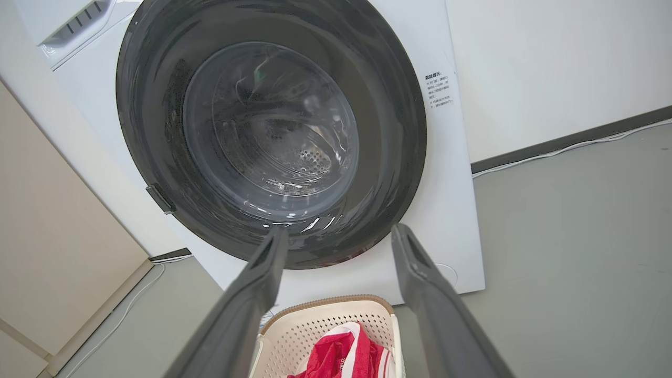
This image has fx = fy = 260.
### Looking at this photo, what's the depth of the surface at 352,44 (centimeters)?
about 26.8 centimeters

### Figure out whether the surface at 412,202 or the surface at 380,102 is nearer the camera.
the surface at 380,102

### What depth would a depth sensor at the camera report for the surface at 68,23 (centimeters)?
about 28.6 centimeters

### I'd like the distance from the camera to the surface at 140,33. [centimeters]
about 26.6 centimeters

